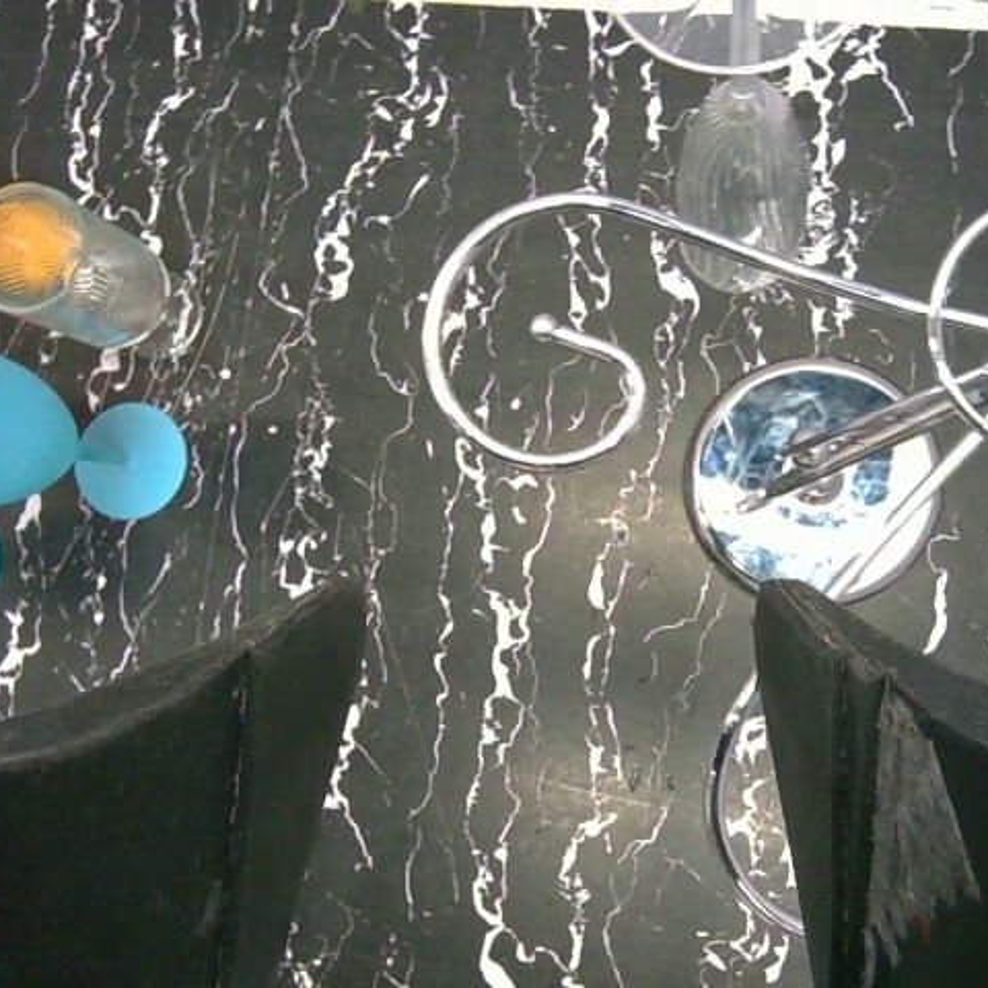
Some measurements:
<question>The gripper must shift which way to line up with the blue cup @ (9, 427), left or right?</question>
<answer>In this image, the blue cup @ (9, 427) sits on the gripper's left.</answer>
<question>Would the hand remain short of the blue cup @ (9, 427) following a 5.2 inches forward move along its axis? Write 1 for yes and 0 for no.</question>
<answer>1</answer>
